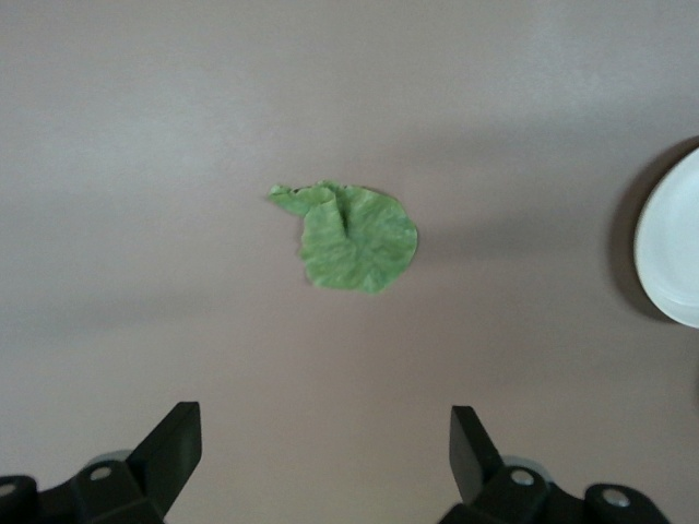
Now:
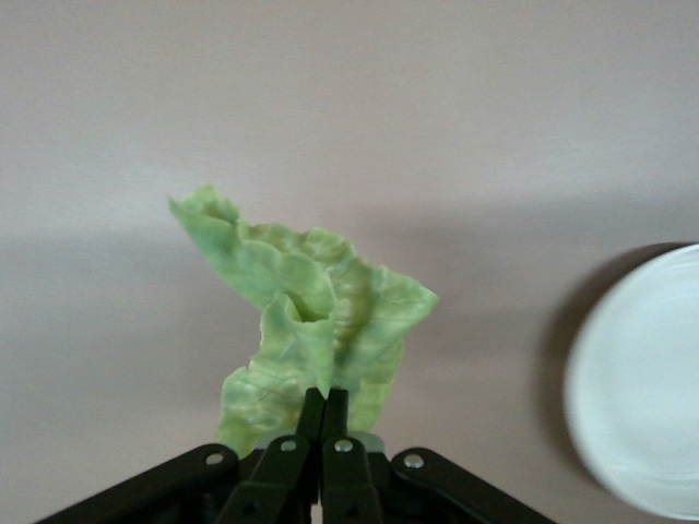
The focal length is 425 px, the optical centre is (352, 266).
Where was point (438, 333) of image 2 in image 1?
[535, 214]
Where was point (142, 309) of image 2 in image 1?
[322, 213]
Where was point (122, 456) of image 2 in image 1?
[310, 322]
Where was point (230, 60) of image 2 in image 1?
[383, 16]
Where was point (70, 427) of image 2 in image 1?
[272, 303]
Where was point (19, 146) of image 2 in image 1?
[226, 96]
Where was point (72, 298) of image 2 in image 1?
[270, 209]
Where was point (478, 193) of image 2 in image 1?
[566, 108]
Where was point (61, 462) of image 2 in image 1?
[267, 329]
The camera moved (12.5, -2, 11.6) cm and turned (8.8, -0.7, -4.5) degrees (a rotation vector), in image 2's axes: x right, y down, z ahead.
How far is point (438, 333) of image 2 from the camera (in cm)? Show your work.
In image 1: (535, 214)
Lens distortion: small
Corrected for the turn = (535, 214) rotated by (-8.8, 0.7, 4.5) degrees = (541, 294)
Parallax in x = 541 - 438 = 103 px
Pixels from centre = 541 - 352 = 189 px
Depth = (focal length × move right - pixels from centre × move ahead) / parallax = (425 × 12.5 - 189 × 11.6) / 103 = (5312.5 - 2192.4) / 103 = 3120.1 / 103 = 30.3 cm
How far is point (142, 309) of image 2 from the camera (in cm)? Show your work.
In image 1: (322, 213)
Lens distortion: small
Corrected for the turn = (322, 213) rotated by (-8.8, 0.7, 4.5) degrees = (329, 277)
Parallax in x = 329 - 142 = 187 px
Pixels from centre = 329 - 352 = -23 px
Depth = (focal length × move right - pixels from centre × move ahead) / parallax = (425 × 12.5 - (-23) × 11.6) / 187 = (5312.5 - (-266.8)) / 187 = 5579.3 / 187 = 29.8 cm
